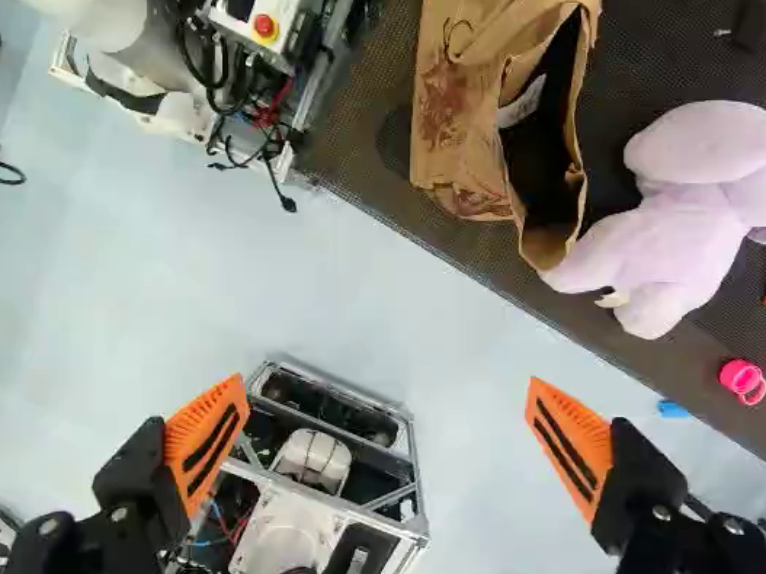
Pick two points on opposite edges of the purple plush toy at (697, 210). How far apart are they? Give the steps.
Actual size ≈ 18.5 cm
Edges: (647, 128), (730, 265)
Size in pixels = √((730 − 647)² + (265 − 128)²) = 160 px
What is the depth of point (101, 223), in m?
1.127
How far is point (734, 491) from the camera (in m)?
1.446
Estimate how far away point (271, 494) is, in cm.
69.9
